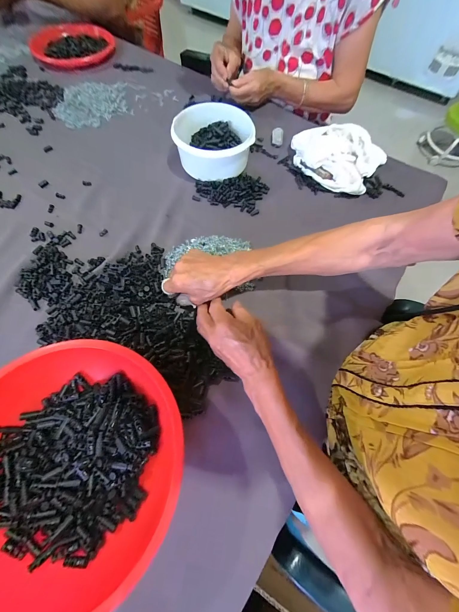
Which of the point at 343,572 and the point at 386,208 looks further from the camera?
the point at 386,208

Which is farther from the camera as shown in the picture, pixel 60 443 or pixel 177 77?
pixel 177 77

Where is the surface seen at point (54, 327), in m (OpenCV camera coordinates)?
(-0.269, 0.033, 0.363)

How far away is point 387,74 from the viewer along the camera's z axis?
1.565m

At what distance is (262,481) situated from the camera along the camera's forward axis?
11.80 inches

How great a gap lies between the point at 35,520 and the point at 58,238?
414 mm

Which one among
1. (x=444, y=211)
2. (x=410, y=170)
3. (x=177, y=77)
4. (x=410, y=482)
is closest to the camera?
(x=410, y=482)

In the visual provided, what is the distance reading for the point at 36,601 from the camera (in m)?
0.213

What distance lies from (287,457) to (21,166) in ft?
2.432

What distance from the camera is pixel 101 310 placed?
1.217 feet

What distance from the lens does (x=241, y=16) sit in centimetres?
63.1

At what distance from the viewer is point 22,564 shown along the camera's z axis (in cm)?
23.7

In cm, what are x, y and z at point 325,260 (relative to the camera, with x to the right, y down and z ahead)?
(13.0, -6.1, 31.8)

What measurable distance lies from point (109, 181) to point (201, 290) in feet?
1.191

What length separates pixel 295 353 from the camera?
1.212 feet

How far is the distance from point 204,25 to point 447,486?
293.5cm

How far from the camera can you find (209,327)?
12.12 inches

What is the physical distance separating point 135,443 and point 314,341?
11.30 inches

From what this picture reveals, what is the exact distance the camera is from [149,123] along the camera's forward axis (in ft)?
1.881

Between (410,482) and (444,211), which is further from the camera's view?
(444,211)

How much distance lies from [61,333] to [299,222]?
481 millimetres

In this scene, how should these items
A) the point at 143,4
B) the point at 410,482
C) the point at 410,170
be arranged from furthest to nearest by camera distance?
1. the point at 143,4
2. the point at 410,170
3. the point at 410,482

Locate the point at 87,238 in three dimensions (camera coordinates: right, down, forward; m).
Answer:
(-0.266, -0.127, 0.443)
